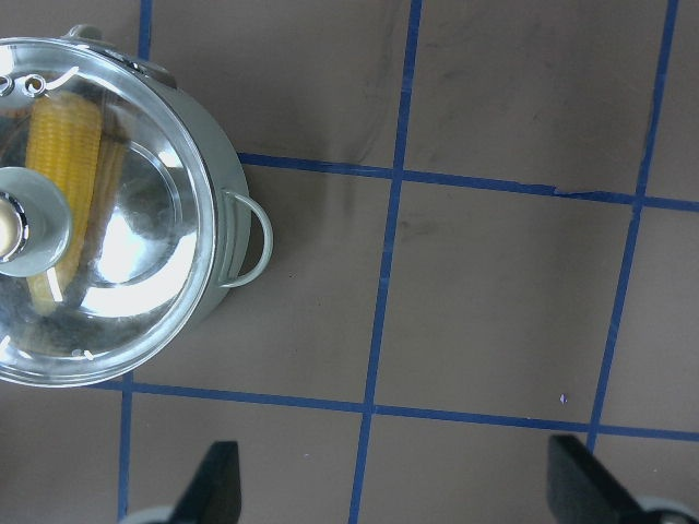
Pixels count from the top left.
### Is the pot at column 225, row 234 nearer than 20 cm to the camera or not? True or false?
False

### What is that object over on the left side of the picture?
It is a silver metal pot covered with a clear lid.

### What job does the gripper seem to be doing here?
The gripper is open and holding nothing in view, so the exact task isn't clear, though it may involve the covered pot.

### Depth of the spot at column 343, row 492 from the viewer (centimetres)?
52.9 cm

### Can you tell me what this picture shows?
A silver pot with a clear lid and a yellow corn cob inside sits on a brownish-grey surface marked with a grid of blue lines, with dark gripper fingers at the bottom edge.

